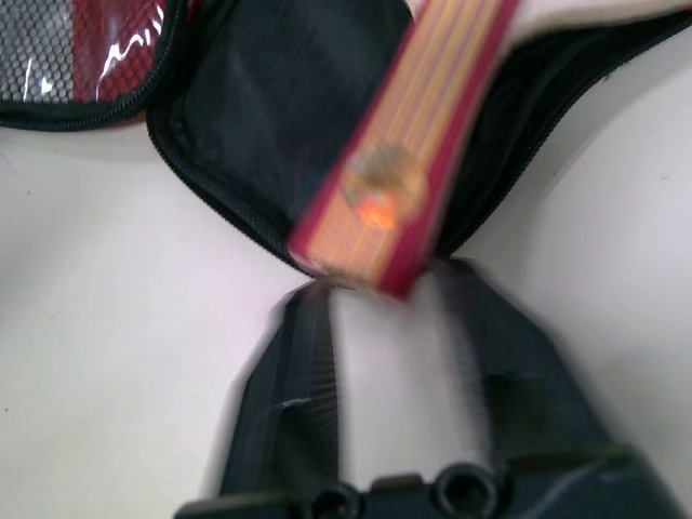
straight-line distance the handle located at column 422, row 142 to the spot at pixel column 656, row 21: 8 centimetres
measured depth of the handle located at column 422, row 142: 10 centimetres
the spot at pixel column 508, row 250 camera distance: 11 centimetres
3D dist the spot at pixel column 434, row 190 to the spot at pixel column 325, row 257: 3 centimetres
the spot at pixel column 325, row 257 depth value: 9 centimetres
